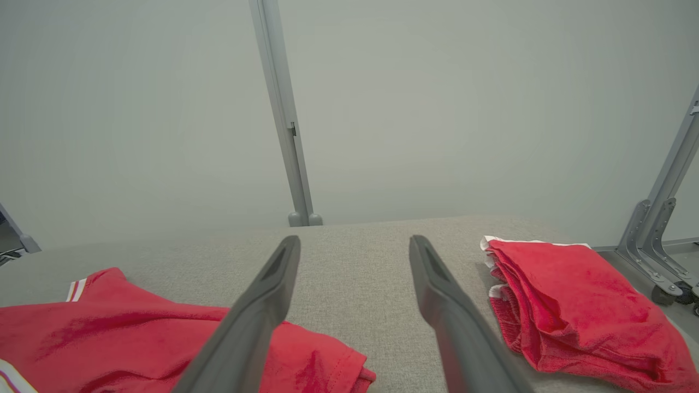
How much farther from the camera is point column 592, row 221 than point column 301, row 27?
20.0 cm.
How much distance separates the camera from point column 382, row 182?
75.6 cm.
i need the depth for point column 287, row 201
81.5 cm.
